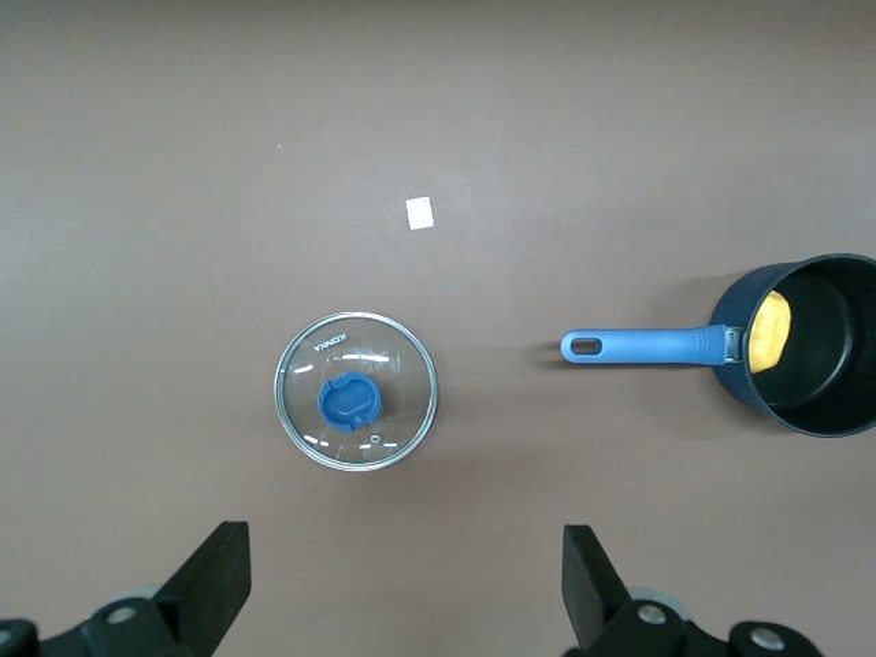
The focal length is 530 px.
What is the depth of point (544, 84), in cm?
54.1
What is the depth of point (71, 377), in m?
0.564
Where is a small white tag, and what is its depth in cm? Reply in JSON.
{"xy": [419, 211], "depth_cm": 55.2}
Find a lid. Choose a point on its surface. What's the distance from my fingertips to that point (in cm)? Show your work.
Where the fingertips would meet: pixel (409, 535), depth ≈ 16.4 cm
Lid: pixel (356, 389), depth ≈ 51.4 cm
Forward = object depth - fingertip depth = 51.4 - 16.4 = 35.0 cm
Right of the fingertips ≈ -7.3 cm
Down from the fingertips ≈ -0.9 cm
Straight-line distance = √(forward² + right² + down²) = √(35.0² + (-7.3)² + (-0.9)²) = 35.8 cm
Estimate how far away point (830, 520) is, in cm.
57.8
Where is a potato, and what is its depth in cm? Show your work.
Position in the image: (772, 331)
Opposite edges: (756, 372), (782, 295)
Size in the image = √((782 - 756)² + (372 - 295)²) = 81 px
Physical size ≈ 8.1 cm
Distance from the camera = focal length × physical size / size in the image = 530 × 8.1 / 81 = 53.0 cm
